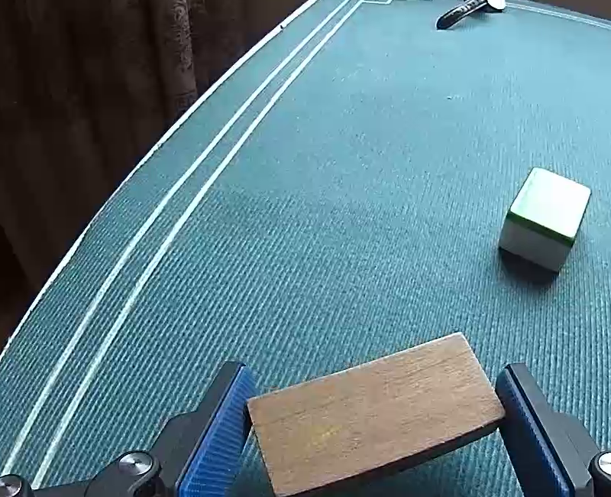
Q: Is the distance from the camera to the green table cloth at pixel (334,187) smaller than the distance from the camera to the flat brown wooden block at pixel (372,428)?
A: no
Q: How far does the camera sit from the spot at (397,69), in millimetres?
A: It's about 294 mm away.
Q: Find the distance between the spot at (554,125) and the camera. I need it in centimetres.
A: The camera is 24.0 cm from the spot at (554,125).
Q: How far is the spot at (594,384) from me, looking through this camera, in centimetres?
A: Close to 12.9 cm.
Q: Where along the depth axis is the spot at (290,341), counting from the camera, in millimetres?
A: I'd say 153 mm.
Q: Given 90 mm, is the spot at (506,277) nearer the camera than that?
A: no
